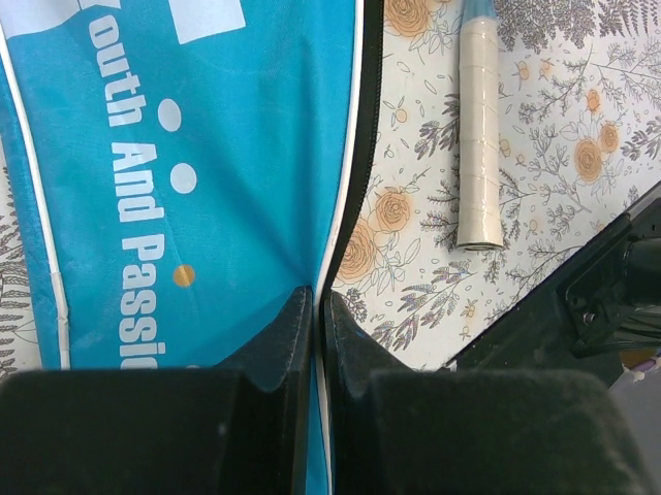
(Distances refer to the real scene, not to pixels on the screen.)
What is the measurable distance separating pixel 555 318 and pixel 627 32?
29.3cm

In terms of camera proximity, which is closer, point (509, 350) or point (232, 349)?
point (232, 349)

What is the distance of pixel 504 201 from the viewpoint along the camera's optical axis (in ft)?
1.023

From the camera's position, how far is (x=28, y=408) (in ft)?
0.103

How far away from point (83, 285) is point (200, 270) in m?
0.057

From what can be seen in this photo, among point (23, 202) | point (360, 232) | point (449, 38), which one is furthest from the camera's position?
point (449, 38)

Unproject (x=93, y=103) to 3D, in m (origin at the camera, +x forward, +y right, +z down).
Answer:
(0.168, -0.096, -0.062)

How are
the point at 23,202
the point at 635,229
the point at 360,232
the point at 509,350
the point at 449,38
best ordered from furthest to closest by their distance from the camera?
the point at 635,229 → the point at 509,350 → the point at 449,38 → the point at 360,232 → the point at 23,202

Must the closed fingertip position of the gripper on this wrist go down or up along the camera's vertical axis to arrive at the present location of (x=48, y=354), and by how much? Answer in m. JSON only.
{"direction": "down", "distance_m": 0.027}

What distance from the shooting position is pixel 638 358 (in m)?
0.392

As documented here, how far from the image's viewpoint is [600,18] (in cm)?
37.2

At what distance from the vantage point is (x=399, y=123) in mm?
269

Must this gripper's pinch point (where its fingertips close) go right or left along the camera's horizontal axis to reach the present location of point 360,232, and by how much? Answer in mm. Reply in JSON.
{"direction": "right", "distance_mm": 26}

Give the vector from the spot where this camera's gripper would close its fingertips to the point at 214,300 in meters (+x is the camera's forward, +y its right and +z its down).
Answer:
(0.010, -0.041, 0.001)

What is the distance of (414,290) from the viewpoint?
27.3 cm

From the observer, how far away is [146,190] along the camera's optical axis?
0.165 metres

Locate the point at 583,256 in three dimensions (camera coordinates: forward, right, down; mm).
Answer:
(353, 229, 4)

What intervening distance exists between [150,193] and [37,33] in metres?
0.084

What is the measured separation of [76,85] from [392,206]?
0.601 feet

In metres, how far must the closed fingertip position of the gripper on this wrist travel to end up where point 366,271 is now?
0.111

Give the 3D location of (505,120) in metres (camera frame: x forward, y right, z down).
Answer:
(0.314, 0.143, -0.102)

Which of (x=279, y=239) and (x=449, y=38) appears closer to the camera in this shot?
(x=279, y=239)

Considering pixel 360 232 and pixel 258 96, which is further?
pixel 360 232

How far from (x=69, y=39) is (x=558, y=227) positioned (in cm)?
35.7

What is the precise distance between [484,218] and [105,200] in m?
0.220

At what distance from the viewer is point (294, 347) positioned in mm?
94

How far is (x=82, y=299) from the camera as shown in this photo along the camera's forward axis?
0.173m
